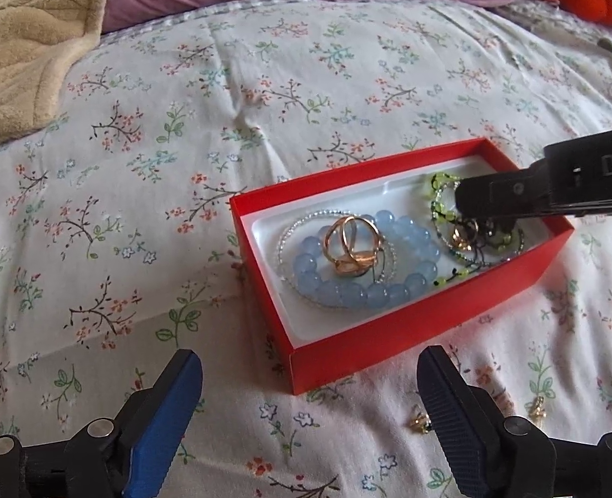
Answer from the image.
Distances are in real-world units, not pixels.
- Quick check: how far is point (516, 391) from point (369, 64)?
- 34.0 cm.
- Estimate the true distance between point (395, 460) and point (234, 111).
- 30.8 cm.
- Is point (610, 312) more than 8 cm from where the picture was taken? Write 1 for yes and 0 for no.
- 1
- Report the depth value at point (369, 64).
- 35.3 cm.
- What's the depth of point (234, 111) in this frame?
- 31.9 cm.
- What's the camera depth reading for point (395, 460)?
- 16.1 cm.
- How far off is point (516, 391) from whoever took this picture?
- 17.8 cm.
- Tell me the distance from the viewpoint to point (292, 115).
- 31.6 cm.
